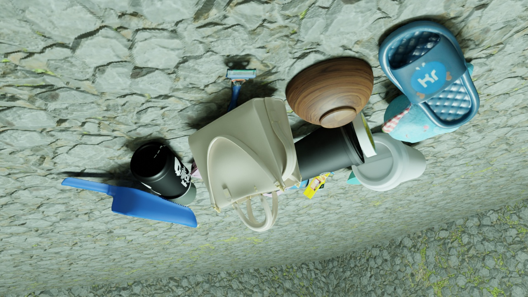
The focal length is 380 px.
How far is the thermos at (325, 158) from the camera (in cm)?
76.2
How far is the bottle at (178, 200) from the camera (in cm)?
88.5
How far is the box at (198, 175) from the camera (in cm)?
85.3
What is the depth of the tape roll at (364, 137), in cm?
73.1
